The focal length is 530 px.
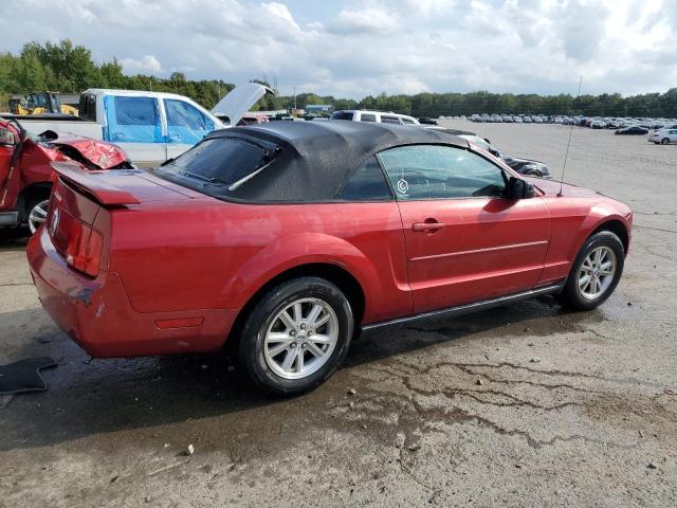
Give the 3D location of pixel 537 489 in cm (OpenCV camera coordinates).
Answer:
(94, 111, 252)

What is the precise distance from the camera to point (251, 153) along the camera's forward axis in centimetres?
340

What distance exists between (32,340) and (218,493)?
2.25m

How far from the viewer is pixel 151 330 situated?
2.75m

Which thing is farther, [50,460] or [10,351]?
[10,351]

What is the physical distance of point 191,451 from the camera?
106 inches

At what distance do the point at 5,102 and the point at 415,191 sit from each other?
199 ft

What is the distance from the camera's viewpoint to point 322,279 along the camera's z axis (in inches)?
123

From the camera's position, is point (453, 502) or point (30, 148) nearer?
point (453, 502)

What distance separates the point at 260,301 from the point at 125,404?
101 centimetres

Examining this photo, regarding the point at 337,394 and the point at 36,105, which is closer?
the point at 337,394

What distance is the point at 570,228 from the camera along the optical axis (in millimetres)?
4414

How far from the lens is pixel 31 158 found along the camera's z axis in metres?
6.21

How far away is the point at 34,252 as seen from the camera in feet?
10.8

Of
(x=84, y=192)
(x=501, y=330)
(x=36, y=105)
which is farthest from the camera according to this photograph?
(x=36, y=105)

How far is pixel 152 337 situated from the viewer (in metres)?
2.76

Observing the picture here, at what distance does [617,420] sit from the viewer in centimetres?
314

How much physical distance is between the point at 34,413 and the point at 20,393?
0.26 m

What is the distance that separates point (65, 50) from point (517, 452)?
276 feet

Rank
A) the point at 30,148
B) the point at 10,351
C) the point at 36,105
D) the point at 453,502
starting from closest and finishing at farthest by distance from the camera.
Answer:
1. the point at 453,502
2. the point at 10,351
3. the point at 30,148
4. the point at 36,105

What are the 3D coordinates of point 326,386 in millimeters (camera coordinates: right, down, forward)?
(-77, 845, 3395)

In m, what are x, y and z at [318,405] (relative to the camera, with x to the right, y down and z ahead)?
(-0.12, 0.90, 3.17)

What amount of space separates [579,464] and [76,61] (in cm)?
8241
